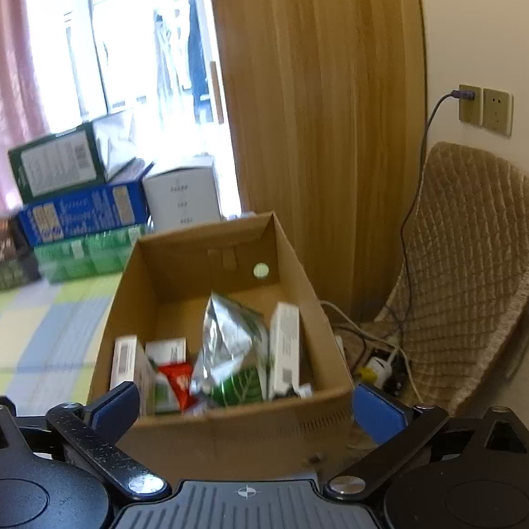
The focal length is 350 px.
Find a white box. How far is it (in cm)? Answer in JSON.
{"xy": [287, 318], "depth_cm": 40.6}
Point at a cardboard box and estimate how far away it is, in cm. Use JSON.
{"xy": [110, 206], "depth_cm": 59.2}
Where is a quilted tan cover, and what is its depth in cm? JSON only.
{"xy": [486, 235], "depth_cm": 51.9}
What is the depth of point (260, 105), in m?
0.67
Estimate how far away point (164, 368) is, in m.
0.38
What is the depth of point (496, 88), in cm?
42.3
